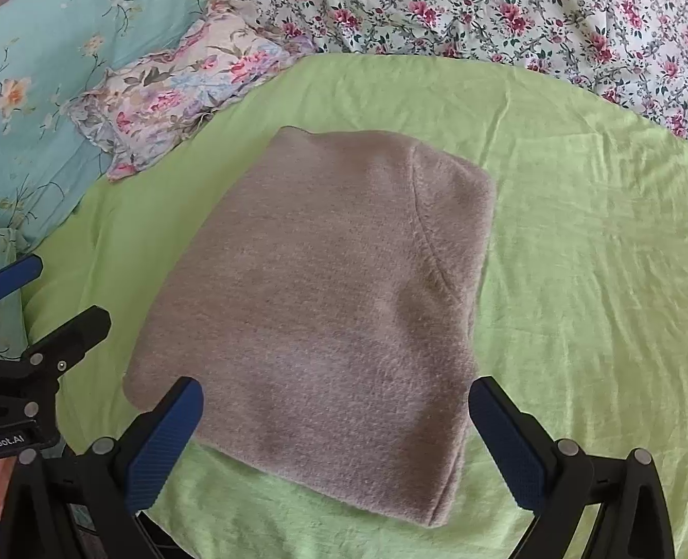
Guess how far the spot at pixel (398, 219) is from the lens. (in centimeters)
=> 21.5 cm, roughly.
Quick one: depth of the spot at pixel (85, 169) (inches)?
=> Depth: 16.7 in.
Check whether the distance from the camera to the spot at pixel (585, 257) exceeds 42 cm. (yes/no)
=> No
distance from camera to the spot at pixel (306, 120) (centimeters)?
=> Approximately 41.0 cm.
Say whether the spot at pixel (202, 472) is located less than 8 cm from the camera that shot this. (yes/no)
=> No
